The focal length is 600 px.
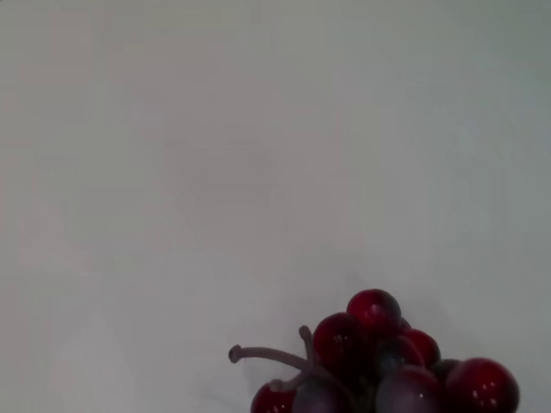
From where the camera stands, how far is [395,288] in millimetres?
249

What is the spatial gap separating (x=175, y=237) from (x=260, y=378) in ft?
0.25

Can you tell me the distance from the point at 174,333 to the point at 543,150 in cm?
17.7

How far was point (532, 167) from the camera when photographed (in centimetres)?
26.1

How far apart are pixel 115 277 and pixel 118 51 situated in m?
0.13

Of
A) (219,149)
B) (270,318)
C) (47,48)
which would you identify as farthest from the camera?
(47,48)

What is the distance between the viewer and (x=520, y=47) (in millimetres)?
287

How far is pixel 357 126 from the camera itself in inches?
11.22

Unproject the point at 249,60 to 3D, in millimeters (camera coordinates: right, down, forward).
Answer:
(-13, -75, 312)

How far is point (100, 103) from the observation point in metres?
0.32

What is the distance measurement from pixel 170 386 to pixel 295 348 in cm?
5.4

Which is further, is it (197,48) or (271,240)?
(197,48)

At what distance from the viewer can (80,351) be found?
0.26 meters

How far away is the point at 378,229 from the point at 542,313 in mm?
71

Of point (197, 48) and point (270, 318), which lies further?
point (197, 48)

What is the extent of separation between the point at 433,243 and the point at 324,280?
48 mm

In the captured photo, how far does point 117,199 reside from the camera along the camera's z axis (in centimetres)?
29.1

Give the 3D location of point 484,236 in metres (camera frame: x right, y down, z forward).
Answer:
(0.086, 0.012, 0.252)

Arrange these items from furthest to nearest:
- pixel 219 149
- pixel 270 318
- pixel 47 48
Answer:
pixel 47 48 > pixel 219 149 > pixel 270 318

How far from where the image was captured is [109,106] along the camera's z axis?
31.4 cm

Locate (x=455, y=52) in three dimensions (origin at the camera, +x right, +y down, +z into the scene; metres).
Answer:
(0.086, -0.073, 0.292)

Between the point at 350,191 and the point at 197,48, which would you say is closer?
the point at 350,191

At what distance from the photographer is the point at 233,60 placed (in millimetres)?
314
